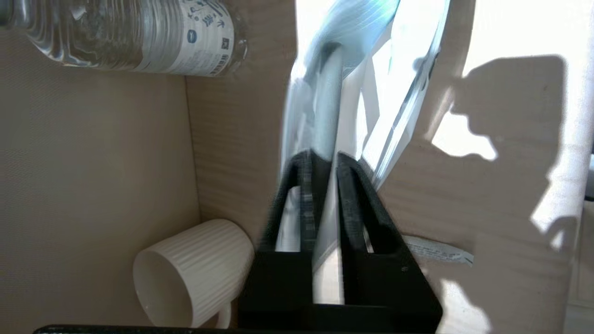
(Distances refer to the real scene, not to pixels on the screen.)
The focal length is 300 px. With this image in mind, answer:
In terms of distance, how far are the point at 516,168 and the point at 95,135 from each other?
1.096 feet

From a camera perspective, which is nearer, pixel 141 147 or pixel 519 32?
pixel 519 32

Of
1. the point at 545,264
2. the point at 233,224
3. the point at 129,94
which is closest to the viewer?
the point at 545,264

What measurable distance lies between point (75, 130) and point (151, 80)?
8.9 cm

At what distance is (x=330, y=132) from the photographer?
0.130 metres

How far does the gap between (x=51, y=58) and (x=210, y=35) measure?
10.8 centimetres

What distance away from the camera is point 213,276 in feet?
0.927

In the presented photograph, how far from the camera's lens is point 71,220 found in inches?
9.94

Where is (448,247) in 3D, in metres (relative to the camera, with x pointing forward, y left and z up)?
(0.233, -0.116, -0.057)

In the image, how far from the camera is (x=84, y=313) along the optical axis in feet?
0.876

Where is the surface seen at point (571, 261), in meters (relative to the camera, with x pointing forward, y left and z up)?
(0.210, -0.191, -0.062)

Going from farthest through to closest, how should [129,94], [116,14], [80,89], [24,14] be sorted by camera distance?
[129,94] > [80,89] > [116,14] > [24,14]

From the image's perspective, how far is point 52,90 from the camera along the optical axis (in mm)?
234

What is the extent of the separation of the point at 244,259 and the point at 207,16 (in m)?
0.233

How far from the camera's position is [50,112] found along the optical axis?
0.768 ft

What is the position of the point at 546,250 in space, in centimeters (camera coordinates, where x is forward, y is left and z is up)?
(20.8, -17.2, -5.3)

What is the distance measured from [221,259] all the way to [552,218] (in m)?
0.271

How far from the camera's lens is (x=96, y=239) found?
271mm

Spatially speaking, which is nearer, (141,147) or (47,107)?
(47,107)

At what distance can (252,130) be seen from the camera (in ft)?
1.012

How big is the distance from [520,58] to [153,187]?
0.332 m

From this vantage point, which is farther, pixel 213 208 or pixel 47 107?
pixel 213 208

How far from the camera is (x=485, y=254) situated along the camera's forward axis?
8.83 inches
